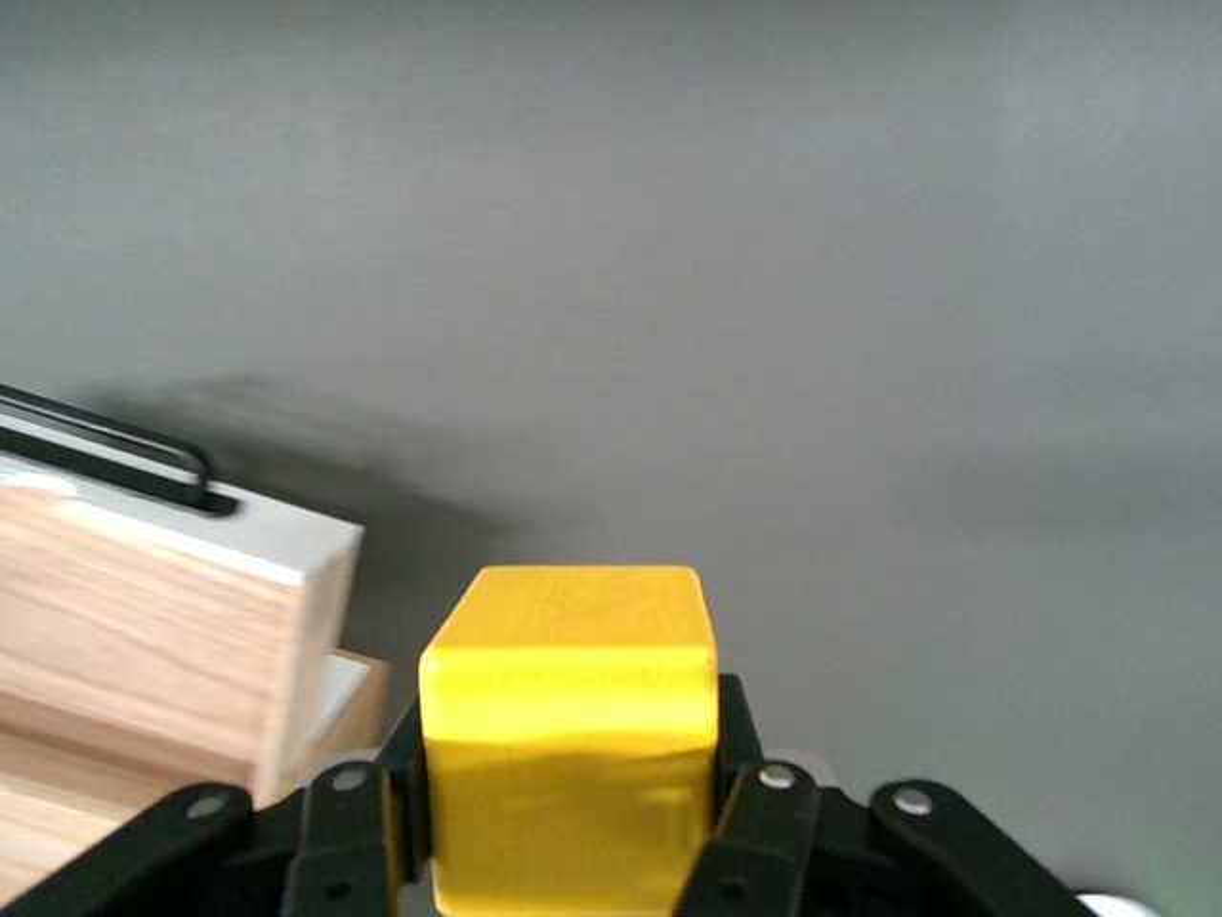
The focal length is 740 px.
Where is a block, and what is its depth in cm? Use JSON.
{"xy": [569, 677], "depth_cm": 12.2}
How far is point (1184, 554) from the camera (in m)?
0.539
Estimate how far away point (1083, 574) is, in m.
0.551
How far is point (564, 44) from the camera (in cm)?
46.5
